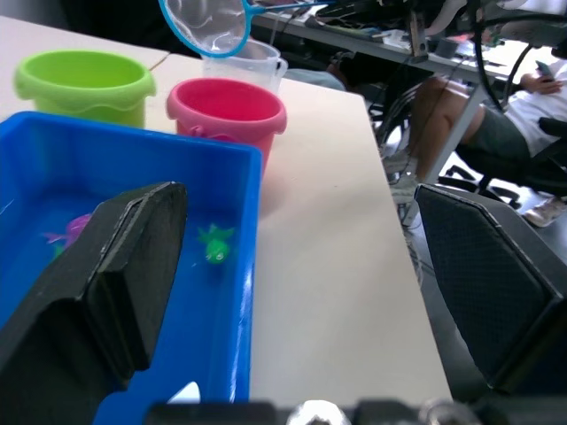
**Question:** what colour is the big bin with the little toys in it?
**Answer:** the bin is blue.

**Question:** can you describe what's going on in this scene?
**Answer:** a gripper's two dark jaws are in the foreground over a pale table with a blue bin that has a few small colourful toys in it. behind the bin are some colourful bucket-like containers and a small net. further back there's a cluttered desk with cables and someone sitting on a chair.

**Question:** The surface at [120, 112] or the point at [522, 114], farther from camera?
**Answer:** The point at [522, 114]

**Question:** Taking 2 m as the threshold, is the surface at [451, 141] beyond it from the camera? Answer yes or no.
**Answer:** No

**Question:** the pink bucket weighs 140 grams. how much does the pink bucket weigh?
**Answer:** 140 grams

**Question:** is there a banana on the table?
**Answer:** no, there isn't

